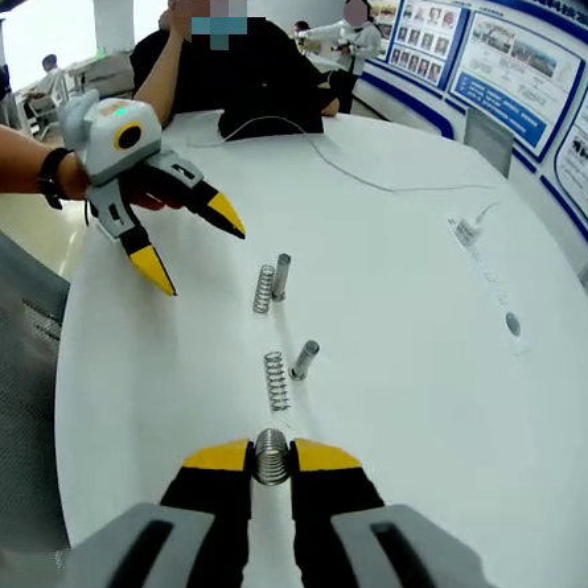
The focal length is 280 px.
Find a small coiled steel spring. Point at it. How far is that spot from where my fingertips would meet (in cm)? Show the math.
Where the fingertips would meet: pixel (280, 436), depth ≈ 12.5 cm
Small coiled steel spring: pixel (274, 362), depth ≈ 25.1 cm
Ahead = object depth - fingertip depth = 25.1 - 12.5 = 12.6 cm
Right of the fingertips ≈ -0.2 cm
Down from the fingertips ≈ -1.3 cm
Distance = sqrt(ahead^2 + right^2 + down^2) = sqrt(12.6^2 + (-0.2)^2 + (-1.3)^2) = 12.7 cm
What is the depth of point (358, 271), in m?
0.32
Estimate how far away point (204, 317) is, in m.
0.27
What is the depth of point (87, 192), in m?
0.20
